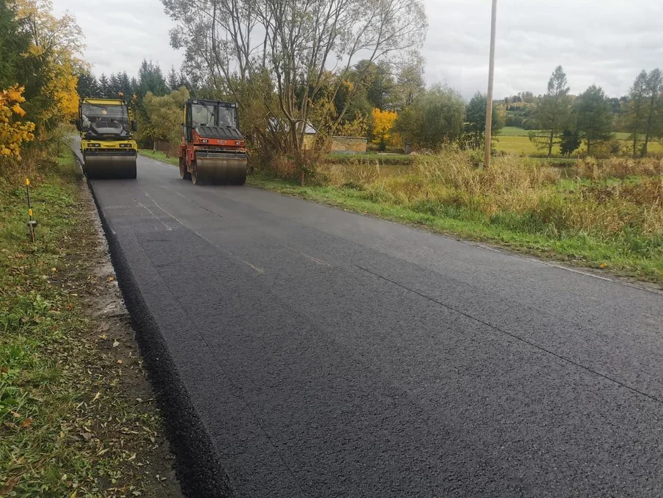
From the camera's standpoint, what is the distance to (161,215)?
34.5 feet

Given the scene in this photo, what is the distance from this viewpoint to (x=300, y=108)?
21516 mm

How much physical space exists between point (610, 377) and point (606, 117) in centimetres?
6681

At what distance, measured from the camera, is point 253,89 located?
2127 cm

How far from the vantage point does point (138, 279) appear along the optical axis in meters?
5.68

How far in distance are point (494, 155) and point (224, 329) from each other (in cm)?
1924

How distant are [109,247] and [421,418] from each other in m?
6.40

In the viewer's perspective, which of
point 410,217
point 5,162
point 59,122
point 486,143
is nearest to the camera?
point 410,217

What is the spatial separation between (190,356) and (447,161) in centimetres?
1258

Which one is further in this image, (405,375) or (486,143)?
(486,143)

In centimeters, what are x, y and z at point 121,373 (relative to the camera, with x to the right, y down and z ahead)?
(-161, 95, 355)

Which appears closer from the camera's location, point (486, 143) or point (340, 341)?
point (340, 341)

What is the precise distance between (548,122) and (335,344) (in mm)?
70440

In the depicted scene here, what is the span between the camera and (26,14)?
2367 centimetres

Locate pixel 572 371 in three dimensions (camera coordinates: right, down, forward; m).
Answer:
(1.81, 0.92, 3.46)

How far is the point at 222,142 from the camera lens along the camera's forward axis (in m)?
17.8

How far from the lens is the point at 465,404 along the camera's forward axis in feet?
9.83

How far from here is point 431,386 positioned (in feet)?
10.6

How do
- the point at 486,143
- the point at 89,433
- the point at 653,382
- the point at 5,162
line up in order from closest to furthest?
the point at 89,433
the point at 653,382
the point at 5,162
the point at 486,143

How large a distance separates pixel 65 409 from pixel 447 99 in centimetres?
5950

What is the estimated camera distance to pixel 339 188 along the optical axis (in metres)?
17.5

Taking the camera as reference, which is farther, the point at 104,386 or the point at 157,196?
the point at 157,196

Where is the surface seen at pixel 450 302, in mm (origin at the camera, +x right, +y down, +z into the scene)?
(1283, 576, 4961)
